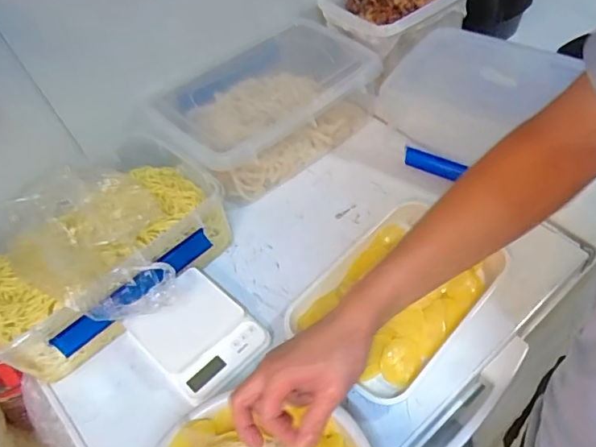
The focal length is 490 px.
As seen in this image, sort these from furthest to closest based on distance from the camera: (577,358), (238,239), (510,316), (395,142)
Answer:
(395,142)
(238,239)
(510,316)
(577,358)

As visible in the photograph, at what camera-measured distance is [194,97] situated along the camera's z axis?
937 millimetres

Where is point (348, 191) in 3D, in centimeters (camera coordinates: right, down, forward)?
(9.2, -5.3, 85.5)

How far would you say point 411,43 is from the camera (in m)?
0.95

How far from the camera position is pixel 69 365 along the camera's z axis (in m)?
0.71

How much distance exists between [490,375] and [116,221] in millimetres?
538

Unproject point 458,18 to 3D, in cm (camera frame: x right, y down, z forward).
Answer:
(33.7, -41.9, 101.9)

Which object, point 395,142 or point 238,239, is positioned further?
point 395,142

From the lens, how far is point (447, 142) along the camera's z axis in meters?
0.85

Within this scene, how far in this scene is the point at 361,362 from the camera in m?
0.41

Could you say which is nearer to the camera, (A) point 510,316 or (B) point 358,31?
(A) point 510,316

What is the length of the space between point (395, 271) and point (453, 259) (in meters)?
0.06

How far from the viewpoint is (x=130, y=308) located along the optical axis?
24.90 inches

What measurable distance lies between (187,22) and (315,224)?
0.51 meters

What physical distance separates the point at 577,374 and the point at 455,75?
0.63 meters

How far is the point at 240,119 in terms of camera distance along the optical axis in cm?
92.7

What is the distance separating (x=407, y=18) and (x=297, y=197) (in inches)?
15.42

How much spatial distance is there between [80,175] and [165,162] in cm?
19.0

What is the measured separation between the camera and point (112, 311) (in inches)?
24.91

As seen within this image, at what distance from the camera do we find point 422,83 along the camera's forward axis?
849 millimetres

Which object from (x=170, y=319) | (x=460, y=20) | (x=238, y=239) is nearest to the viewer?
(x=170, y=319)

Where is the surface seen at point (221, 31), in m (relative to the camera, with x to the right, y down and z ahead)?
(-0.147, -0.391, 1.107)
